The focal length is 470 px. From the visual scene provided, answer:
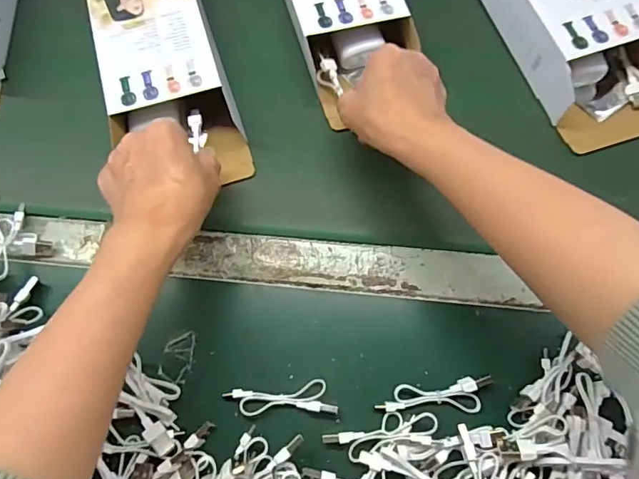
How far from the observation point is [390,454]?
31.9 centimetres

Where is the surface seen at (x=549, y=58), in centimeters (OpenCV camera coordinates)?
(19.9, -15.7, 41.5)

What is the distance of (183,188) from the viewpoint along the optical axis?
0.994 feet

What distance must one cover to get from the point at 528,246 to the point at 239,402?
22.0 centimetres

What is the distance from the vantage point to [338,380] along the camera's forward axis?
0.353m

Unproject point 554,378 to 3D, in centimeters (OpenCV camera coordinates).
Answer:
(16.7, 9.8, 34.3)

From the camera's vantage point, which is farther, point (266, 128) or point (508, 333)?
point (266, 128)

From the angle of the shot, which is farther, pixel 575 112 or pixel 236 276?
pixel 575 112

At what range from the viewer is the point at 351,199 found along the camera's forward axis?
1.376 ft

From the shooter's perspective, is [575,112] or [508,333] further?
[575,112]

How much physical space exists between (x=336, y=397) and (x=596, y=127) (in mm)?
332

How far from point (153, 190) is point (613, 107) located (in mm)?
403

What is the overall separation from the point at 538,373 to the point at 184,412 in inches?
10.10

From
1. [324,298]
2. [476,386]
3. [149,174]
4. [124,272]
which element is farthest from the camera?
[324,298]

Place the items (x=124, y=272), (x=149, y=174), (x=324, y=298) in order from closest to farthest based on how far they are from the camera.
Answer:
(x=124, y=272) → (x=149, y=174) → (x=324, y=298)

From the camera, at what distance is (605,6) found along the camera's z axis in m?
0.416

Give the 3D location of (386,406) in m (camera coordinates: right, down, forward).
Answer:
(0.047, 0.119, 0.340)

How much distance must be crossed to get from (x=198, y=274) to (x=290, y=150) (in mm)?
141

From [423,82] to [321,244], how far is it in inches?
5.84

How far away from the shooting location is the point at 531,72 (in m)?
0.440

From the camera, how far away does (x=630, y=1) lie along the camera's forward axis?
0.415 metres

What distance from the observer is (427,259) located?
390 mm

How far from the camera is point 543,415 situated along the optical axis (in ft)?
1.052
